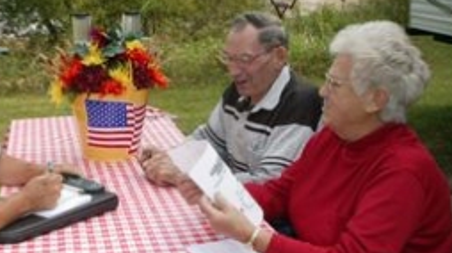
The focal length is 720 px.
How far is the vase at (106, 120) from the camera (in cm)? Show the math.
Edges: (73, 115), (145, 115)
True span ~ 28.1 cm
Span in pixels = 145 - 73 = 72 px
Distance = focal length * true span / span in pixels = 720 * 28.1 / 72 = 281.0 cm
